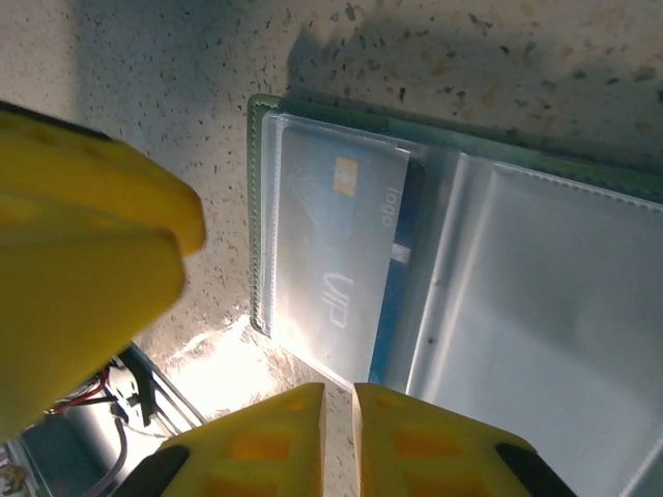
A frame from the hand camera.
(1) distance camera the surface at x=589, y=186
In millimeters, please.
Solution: 85 millimeters
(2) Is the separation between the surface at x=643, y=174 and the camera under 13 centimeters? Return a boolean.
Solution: true
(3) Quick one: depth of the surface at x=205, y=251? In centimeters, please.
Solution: 21.6 centimeters
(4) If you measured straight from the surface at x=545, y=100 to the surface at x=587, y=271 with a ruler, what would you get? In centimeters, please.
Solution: 4.0 centimeters
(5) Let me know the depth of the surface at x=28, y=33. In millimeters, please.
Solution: 301 millimeters
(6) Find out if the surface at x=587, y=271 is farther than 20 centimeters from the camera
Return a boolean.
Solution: false
